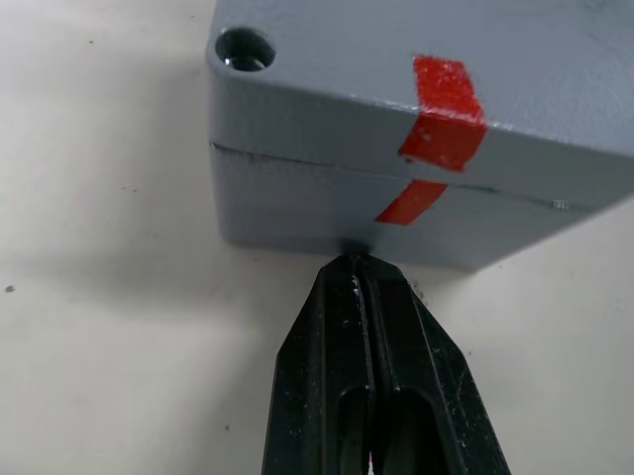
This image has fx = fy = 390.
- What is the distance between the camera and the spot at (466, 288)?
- That's 4.2 inches.
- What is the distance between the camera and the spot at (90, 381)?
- That's 3.2 inches.
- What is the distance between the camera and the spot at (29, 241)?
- That's 3.6 inches.
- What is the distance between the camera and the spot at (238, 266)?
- That's 3.8 inches.
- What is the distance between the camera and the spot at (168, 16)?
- That's 5.0 inches.
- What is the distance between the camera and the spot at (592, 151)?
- That's 2.2 inches.
